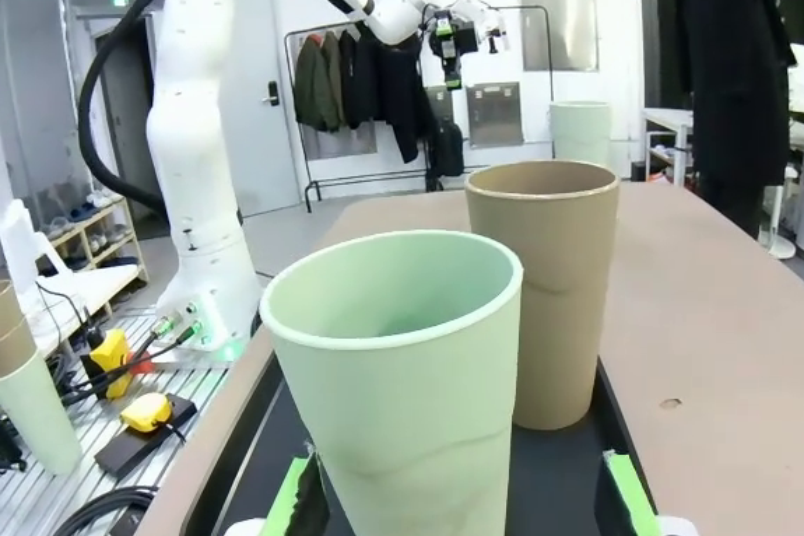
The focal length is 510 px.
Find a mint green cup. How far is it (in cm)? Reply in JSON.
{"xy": [441, 357], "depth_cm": 13.3}
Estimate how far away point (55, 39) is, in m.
2.31
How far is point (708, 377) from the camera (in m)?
0.35
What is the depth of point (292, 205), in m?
3.98
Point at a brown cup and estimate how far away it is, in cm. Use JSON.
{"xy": [550, 210], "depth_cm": 23.7}
